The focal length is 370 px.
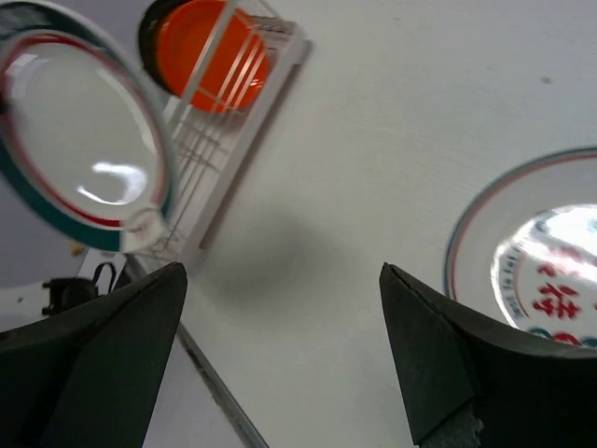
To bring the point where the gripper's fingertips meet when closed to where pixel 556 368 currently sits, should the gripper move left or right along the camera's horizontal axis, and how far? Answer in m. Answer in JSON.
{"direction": "right", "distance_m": 0.041}

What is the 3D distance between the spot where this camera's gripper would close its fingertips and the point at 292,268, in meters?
0.32

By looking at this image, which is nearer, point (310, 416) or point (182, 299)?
point (182, 299)

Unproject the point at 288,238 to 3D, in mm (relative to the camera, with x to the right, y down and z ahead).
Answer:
(-13, 12, 487)

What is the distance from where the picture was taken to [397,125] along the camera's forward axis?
1.377ft

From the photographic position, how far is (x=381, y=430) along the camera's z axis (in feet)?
1.15

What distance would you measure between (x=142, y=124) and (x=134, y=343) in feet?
0.74

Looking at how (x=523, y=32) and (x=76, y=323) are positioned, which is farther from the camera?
(x=523, y=32)

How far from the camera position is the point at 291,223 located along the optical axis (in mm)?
489

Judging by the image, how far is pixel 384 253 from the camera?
39.3 centimetres

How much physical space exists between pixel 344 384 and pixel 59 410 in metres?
0.35

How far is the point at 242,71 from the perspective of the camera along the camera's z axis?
1.748 feet

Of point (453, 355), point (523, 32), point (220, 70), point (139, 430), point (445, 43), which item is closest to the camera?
point (453, 355)

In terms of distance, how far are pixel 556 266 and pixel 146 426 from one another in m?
0.31

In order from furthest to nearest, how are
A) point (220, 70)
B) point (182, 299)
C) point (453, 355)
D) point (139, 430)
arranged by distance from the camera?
point (220, 70) → point (182, 299) → point (139, 430) → point (453, 355)

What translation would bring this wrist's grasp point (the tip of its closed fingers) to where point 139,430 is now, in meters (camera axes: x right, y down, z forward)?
(-0.041, 0.043, -0.043)

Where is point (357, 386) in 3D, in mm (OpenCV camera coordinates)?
(61, 163, 377)

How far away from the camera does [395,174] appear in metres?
0.41

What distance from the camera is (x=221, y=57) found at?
52.4 cm

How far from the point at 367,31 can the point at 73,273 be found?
2.776ft

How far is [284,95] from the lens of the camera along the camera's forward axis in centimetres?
55.8

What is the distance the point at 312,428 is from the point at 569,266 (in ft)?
0.98

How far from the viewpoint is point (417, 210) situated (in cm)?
38.1

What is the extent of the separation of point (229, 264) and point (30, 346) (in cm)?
48.9

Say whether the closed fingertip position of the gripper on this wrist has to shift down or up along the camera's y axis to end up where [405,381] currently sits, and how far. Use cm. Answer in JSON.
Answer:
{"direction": "down", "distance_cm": 3.2}

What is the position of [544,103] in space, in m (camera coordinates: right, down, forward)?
(0.222, -0.115, 0.327)

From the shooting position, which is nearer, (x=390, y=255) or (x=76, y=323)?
(x=76, y=323)
